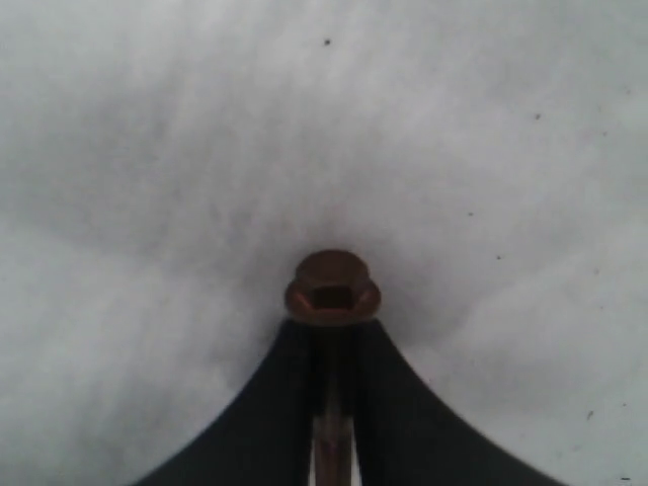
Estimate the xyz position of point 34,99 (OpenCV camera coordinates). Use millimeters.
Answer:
(-51, -21, 88)

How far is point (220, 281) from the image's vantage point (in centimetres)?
11.0

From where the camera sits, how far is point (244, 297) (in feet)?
0.37

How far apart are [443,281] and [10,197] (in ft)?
0.32

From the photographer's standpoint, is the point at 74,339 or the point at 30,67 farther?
the point at 74,339

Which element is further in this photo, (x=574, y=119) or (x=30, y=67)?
(x=574, y=119)

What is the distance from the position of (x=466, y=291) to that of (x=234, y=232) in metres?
0.06

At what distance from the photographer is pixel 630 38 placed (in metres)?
0.11

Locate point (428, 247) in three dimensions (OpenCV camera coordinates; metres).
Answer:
(0.025, 0.006, 0.121)

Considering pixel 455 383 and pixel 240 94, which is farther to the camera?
pixel 455 383

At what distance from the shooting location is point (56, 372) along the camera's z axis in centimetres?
10.8

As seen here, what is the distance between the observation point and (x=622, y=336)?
152 millimetres

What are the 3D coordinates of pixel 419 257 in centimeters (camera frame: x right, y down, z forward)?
(2.3, 0.9, 12.2)

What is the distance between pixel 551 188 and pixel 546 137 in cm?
1.4

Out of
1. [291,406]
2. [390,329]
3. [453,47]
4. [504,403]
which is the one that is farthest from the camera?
[504,403]

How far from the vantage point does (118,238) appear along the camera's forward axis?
101 mm

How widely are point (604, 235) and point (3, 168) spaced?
0.14 meters

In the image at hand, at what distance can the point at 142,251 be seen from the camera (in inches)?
4.07

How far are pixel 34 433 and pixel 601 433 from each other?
168 mm

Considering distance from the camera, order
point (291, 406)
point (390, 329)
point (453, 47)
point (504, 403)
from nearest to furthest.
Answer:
point (291, 406) < point (453, 47) < point (390, 329) < point (504, 403)

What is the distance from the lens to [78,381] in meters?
0.11

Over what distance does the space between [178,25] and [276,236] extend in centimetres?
4.6

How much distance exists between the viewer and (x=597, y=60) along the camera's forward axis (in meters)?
0.11
